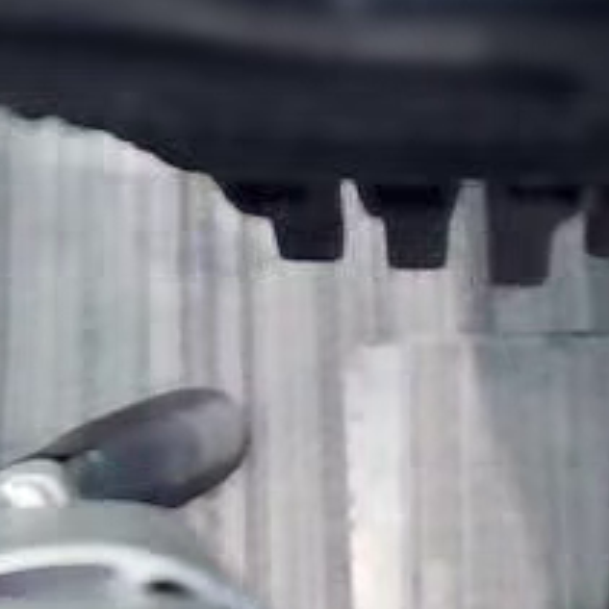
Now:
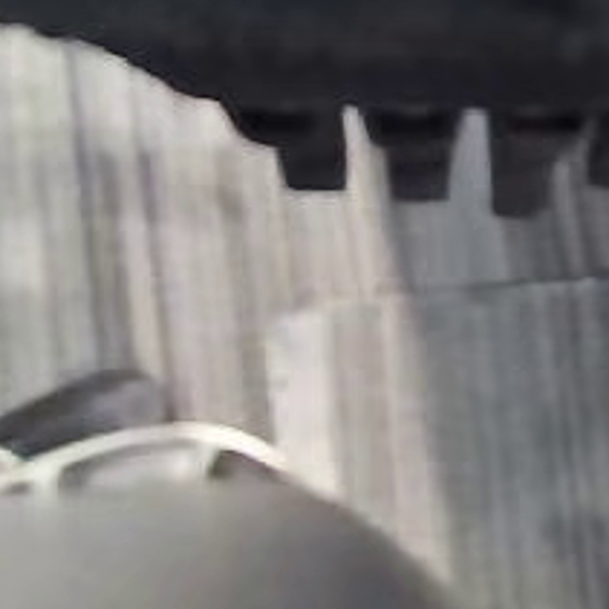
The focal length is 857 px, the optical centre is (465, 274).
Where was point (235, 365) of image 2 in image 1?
[314, 393]
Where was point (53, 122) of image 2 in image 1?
hidden
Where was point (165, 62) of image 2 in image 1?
on the gripper
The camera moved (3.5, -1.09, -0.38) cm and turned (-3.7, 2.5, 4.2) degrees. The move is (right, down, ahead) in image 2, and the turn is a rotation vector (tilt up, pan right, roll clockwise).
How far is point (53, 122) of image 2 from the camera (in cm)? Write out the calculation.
Match in image 1: hidden, so can't triangulate
Depth by eye ≈ 59.7 cm
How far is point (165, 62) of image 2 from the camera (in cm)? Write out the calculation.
Match in image 1: it moves with the camera, so can't triangulate
Depth by eye ≈ 6.5 cm
